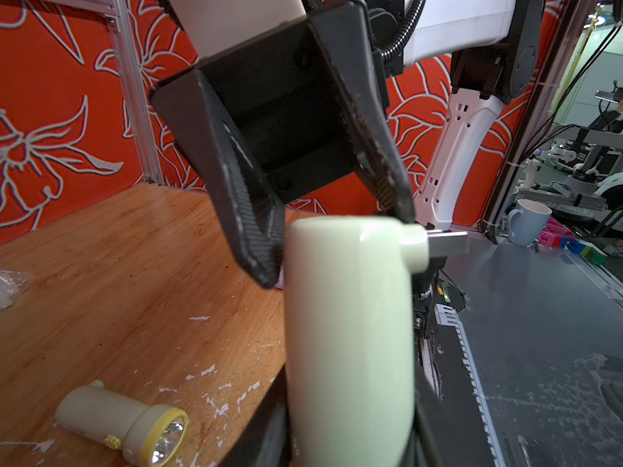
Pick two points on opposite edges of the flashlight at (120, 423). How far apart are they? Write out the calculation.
Actual span ~ 12.4 cm
Endpoints: (60, 402), (179, 445)
Apparent span = sqrt((179 - 60)**2 + (445 - 402)**2) = 127 px
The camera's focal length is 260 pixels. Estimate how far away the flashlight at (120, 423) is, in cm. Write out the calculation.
Distance = focal length * actual span / apparent span = 260 * 12.4 / 127 = 25.4 cm
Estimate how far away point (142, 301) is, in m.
0.410
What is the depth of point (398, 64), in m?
0.226
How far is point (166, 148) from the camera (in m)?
0.789
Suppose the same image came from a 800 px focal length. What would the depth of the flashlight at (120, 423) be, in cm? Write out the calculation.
Distance = focal length * actual span / apparent span = 800 * 12.4 / 127 = 78.1 cm
